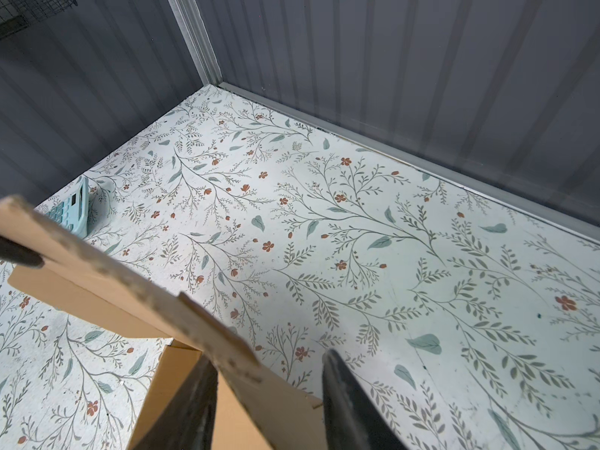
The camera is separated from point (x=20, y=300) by 0.383 m.
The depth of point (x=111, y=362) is 0.310 m.
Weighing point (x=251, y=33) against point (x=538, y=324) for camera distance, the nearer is point (x=538, y=324).
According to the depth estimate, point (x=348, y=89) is 0.445 m from the camera.
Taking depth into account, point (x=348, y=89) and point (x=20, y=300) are 0.661 m apart.
